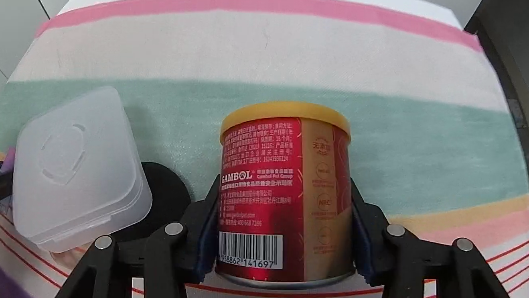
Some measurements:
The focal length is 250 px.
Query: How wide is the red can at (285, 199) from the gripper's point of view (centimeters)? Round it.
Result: About 5 cm.
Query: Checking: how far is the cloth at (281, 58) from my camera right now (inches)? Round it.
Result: About 7 in.
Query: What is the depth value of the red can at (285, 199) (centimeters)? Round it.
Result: About 8 cm.
